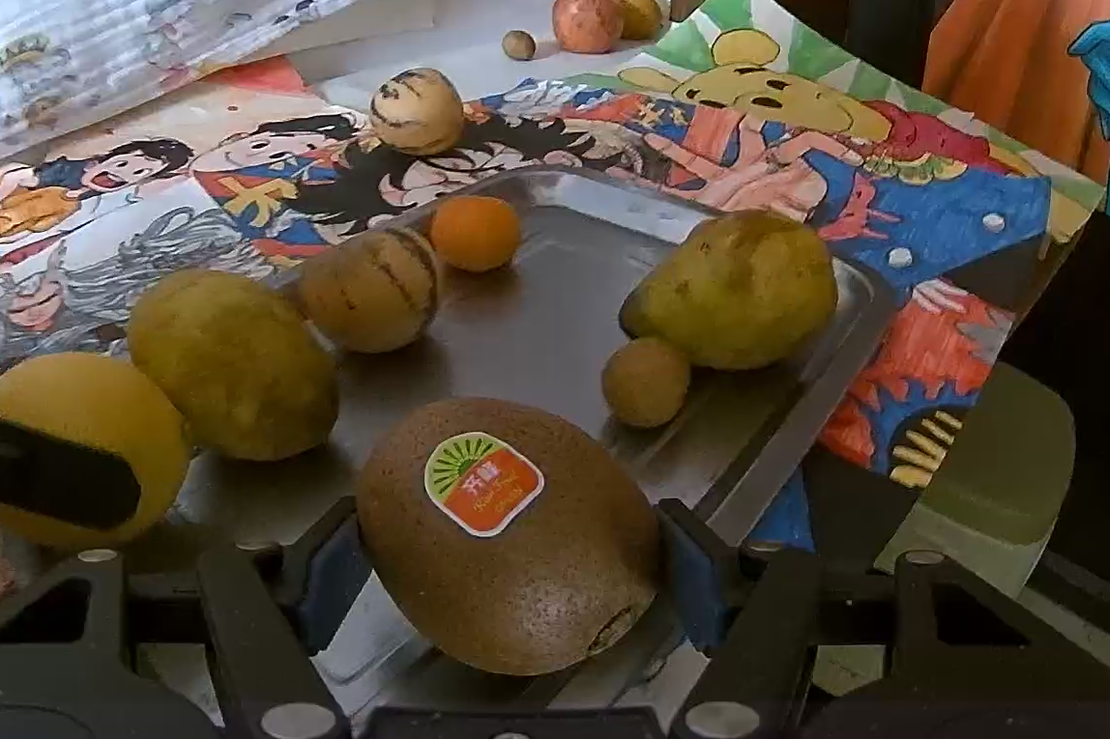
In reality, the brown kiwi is 56 millimetres wide.
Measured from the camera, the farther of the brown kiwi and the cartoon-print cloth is the cartoon-print cloth.
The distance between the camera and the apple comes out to 573 millimetres.
